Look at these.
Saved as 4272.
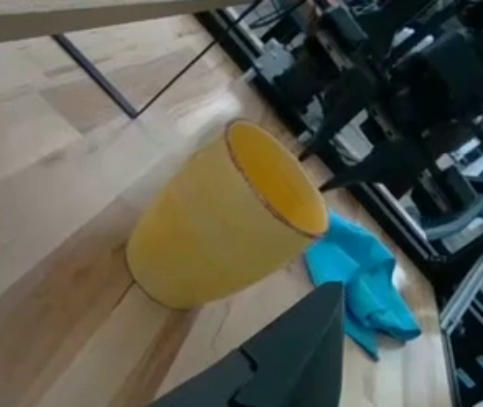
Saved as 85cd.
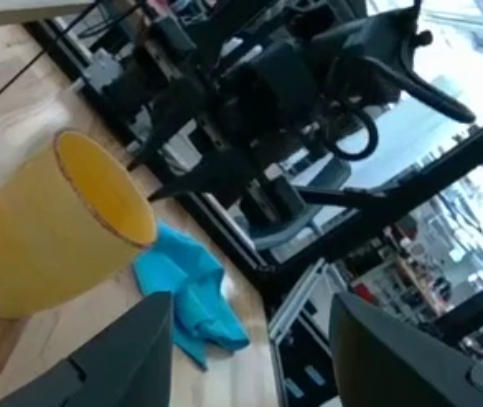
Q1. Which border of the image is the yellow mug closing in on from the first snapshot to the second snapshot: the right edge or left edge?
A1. left edge

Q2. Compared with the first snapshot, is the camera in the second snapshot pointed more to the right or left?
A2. right

